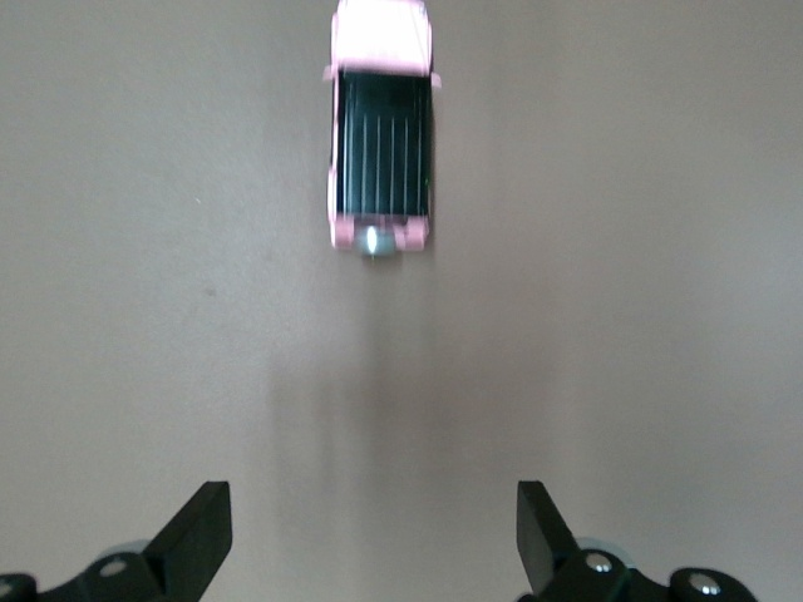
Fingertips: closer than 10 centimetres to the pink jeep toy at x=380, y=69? nope
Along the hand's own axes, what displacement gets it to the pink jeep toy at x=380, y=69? 0.2 centimetres to the left, 17.2 centimetres up and 9.0 centimetres forward
